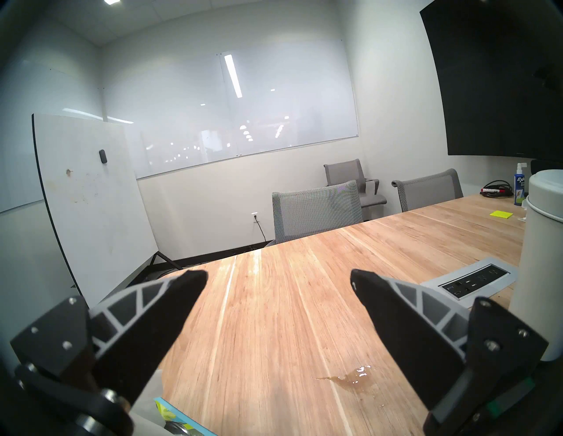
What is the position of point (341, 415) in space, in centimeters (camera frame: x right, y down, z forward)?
(8.2, 26.3, 23.8)

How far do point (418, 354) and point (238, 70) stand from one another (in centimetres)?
287.6

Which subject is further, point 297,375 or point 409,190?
point 409,190

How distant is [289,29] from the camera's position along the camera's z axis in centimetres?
223.9

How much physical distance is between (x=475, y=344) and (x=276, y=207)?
1.104 m

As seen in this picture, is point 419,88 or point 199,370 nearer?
point 199,370

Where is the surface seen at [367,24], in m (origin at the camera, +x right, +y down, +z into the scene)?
(0.857, -1.886, 1.749)

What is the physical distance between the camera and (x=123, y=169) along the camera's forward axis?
205.6 cm

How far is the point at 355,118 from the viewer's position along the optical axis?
251.7 centimetres

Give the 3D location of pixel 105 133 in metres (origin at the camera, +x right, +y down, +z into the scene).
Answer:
(-1.691, -0.811, 1.807)

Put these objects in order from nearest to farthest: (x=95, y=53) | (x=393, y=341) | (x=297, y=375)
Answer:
1. (x=393, y=341)
2. (x=297, y=375)
3. (x=95, y=53)

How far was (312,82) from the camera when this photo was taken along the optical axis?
94.29 inches

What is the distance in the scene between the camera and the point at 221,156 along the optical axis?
248.4 cm

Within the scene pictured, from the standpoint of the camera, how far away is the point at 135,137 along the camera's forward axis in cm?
233.8

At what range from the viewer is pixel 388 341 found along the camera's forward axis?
0.265ft

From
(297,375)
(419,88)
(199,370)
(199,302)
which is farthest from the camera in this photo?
(419,88)

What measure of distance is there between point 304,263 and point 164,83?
8.909 feet

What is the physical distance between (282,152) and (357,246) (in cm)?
202.0

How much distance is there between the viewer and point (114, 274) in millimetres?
1691

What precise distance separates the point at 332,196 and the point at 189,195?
6.574 ft

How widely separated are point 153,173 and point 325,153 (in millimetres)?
2103

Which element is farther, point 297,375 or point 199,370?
point 199,370

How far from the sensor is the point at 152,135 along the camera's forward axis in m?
2.356
